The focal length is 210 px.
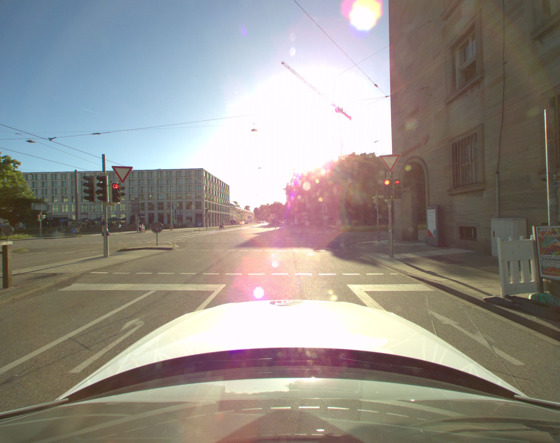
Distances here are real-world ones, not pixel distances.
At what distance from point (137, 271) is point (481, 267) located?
10.2 meters

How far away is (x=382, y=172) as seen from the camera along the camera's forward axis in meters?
42.2

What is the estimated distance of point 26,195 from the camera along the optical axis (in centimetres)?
3740

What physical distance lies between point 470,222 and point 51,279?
14.1m

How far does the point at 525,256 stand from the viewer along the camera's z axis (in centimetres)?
369

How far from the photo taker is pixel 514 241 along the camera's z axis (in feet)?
12.1

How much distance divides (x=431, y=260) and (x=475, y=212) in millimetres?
3033

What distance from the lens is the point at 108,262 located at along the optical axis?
8014mm

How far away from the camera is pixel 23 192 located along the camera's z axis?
36886 millimetres

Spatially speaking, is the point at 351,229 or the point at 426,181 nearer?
the point at 426,181

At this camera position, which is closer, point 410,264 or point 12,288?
point 12,288

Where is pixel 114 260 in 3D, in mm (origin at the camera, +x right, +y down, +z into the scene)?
(-6752, 1595, 8338)

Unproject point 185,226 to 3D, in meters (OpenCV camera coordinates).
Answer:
(-35.17, 2.22, 74.89)

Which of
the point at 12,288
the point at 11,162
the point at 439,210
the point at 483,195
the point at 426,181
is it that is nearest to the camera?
the point at 12,288

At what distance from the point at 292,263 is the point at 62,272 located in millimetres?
7394

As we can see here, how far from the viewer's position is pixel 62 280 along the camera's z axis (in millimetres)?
5618

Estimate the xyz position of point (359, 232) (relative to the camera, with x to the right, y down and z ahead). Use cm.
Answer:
(845, 132, 2338)

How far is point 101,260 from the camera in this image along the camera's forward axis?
8346 millimetres

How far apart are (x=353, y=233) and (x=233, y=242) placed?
12915 millimetres

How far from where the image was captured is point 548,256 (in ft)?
11.5

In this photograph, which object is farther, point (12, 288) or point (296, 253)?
point (296, 253)

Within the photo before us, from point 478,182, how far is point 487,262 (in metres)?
3.37

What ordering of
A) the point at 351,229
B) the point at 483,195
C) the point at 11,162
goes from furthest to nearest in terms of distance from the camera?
the point at 11,162 → the point at 351,229 → the point at 483,195
